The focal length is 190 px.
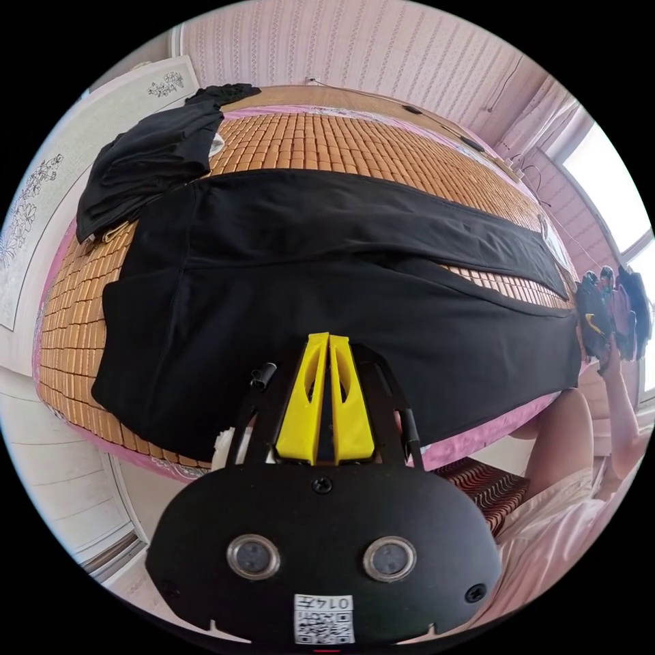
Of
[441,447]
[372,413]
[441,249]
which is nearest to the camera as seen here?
[372,413]

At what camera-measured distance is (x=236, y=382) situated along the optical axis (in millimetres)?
161

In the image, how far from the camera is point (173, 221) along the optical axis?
0.197 metres

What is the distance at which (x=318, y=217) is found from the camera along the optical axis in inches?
8.43

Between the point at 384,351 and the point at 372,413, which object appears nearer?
the point at 372,413

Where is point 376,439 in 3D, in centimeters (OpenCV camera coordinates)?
(1.8, 3.9, 6.3)

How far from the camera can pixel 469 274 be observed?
24.7 cm

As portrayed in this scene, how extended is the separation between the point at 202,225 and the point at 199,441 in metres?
0.259

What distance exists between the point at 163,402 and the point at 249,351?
11.1 cm

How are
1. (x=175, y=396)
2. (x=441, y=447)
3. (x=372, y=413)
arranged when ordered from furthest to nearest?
(x=441, y=447) → (x=175, y=396) → (x=372, y=413)

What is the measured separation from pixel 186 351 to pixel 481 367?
0.344 m

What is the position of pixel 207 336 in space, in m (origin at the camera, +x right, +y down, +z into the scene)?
(-0.120, 0.003, 0.167)

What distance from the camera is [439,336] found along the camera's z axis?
20.1cm

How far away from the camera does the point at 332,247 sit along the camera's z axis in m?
0.200

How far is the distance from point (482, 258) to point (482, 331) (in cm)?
14.7

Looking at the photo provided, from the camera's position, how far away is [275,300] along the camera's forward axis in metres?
0.183

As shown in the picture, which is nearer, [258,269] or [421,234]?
[258,269]

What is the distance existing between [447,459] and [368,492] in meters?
0.242

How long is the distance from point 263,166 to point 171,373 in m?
0.355

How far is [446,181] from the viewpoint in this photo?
0.330m

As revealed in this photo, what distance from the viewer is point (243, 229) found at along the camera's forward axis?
0.664 ft

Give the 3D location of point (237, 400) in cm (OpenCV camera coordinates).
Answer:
(-8.4, 6.1, 15.8)
